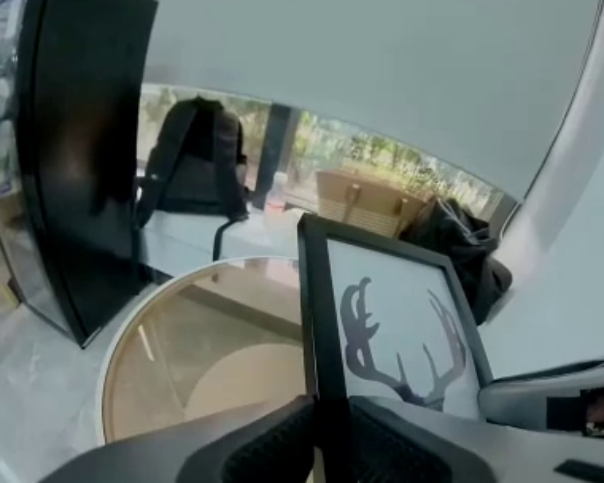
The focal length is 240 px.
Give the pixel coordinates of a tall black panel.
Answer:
(78, 146)

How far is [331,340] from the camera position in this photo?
0.382 feet

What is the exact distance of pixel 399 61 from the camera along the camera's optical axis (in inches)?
23.65

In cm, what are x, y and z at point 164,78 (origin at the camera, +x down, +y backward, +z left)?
(-61.9, -77.8, 51.7)

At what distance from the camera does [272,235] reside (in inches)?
30.02

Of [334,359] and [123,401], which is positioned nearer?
[334,359]

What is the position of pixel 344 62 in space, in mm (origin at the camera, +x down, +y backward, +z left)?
(-540, -643, -113)

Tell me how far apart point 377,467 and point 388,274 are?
0.370ft

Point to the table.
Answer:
(189,353)

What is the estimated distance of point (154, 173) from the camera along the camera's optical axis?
680 millimetres

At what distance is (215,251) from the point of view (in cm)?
77.3

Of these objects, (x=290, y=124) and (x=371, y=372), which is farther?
(x=290, y=124)

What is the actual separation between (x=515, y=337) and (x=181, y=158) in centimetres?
120.8

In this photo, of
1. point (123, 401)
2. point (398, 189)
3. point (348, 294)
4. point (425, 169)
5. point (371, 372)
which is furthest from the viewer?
point (425, 169)

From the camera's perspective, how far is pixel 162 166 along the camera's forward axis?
2.281ft

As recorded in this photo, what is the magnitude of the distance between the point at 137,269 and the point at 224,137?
0.594m

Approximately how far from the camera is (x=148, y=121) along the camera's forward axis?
4.150 ft

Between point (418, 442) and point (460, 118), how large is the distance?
83.8cm

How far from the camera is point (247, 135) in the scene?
2.936ft
